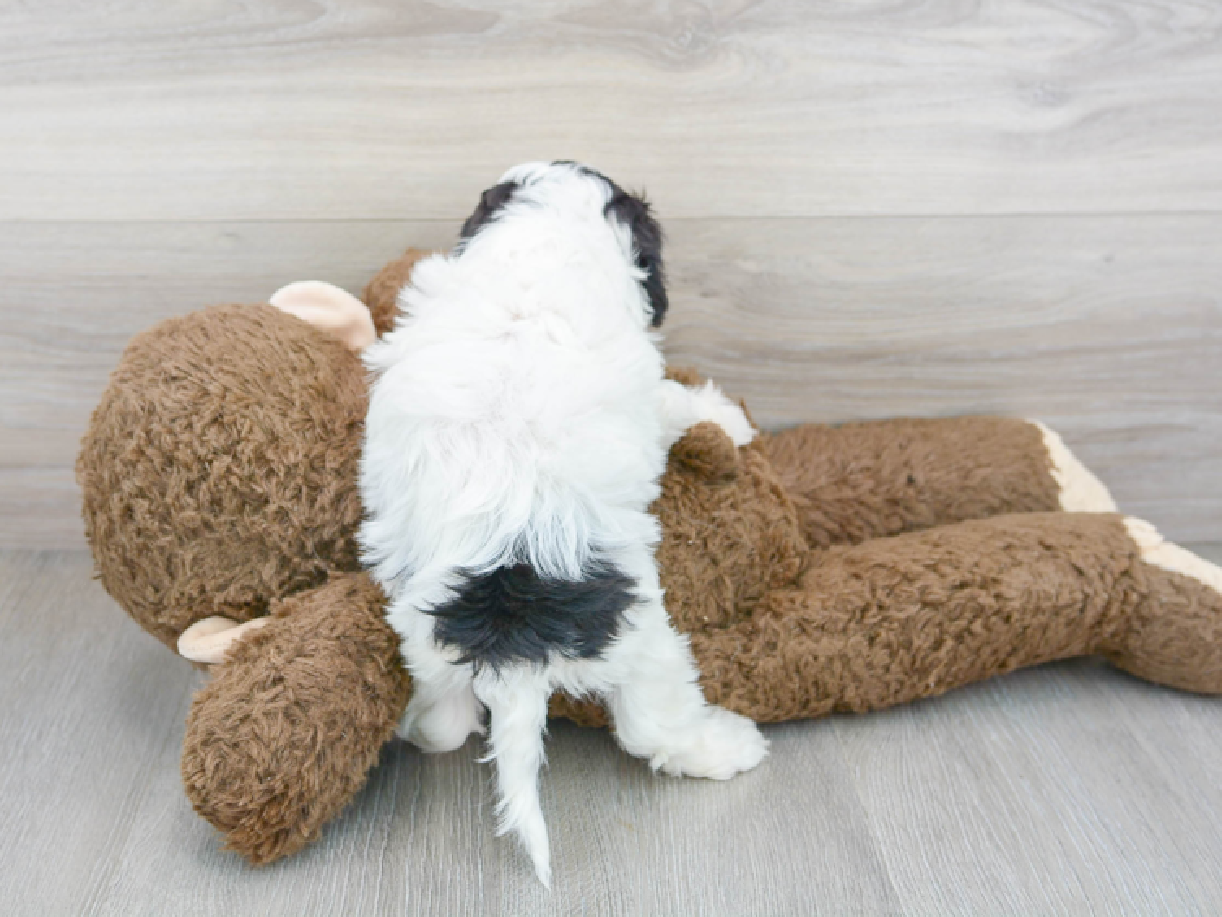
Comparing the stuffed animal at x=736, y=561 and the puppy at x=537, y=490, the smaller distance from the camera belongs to the puppy.
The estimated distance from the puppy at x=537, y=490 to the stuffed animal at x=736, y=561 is 5.8 inches.
